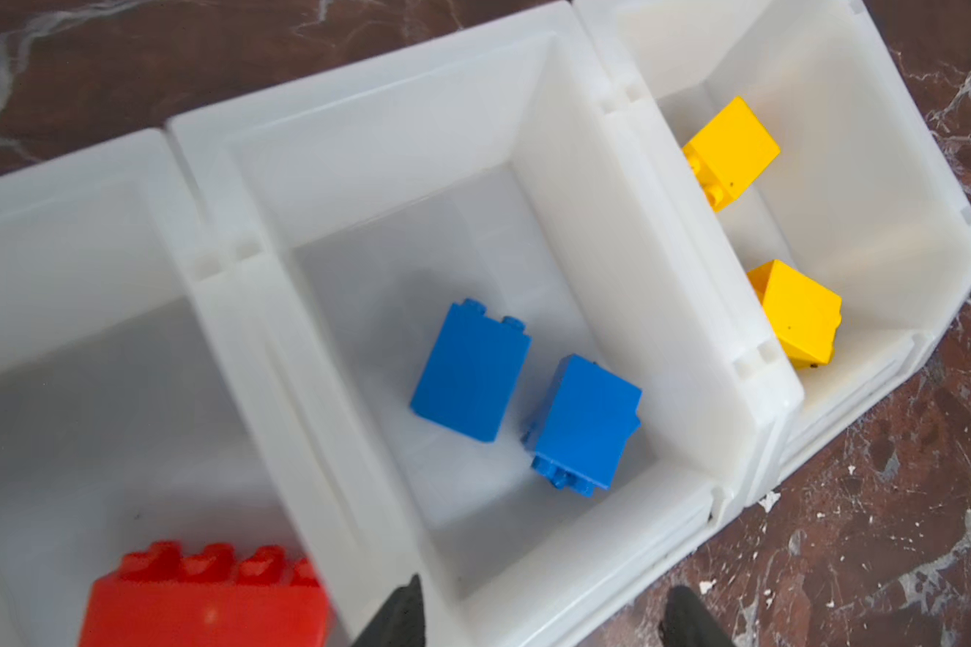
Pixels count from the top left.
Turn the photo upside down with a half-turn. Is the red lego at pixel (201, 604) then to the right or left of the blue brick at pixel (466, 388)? right
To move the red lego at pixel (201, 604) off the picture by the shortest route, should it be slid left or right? left
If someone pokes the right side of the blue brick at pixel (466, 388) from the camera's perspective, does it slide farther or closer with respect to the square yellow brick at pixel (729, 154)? farther
